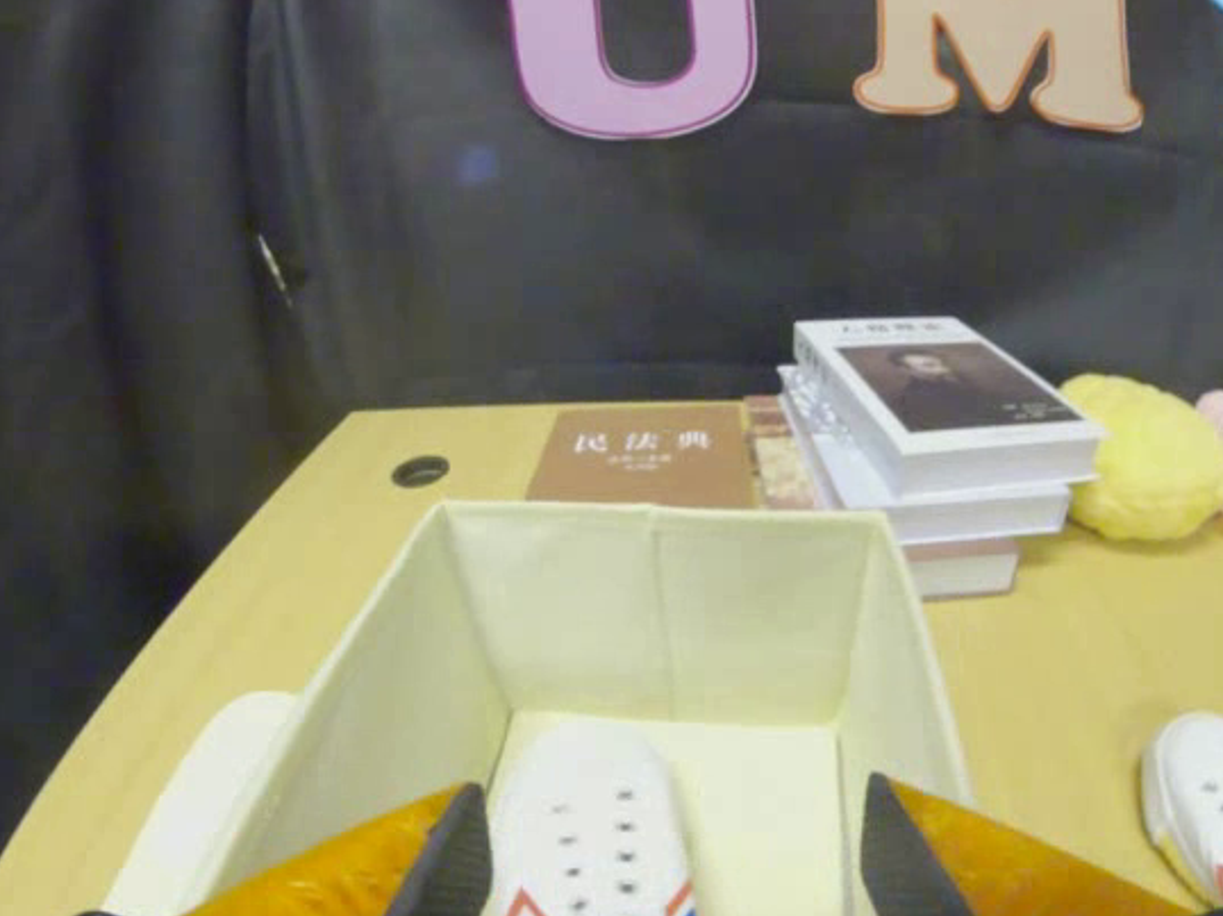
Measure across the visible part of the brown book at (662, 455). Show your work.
Real size ≈ 17.5 cm
Edges: (542, 455), (749, 455)
Apparent size = 749 - 542 = 207 px
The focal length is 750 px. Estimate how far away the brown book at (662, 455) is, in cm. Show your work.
Depth = focal length * real size / apparent size = 750 * 17.5 / 207 = 63.4 cm
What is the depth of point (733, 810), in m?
0.330
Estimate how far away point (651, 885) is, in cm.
25.3
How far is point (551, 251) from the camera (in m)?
0.828
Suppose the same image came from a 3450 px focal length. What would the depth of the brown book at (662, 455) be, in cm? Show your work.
Depth = focal length * real size / apparent size = 3450 * 17.5 / 207 = 291.7 cm
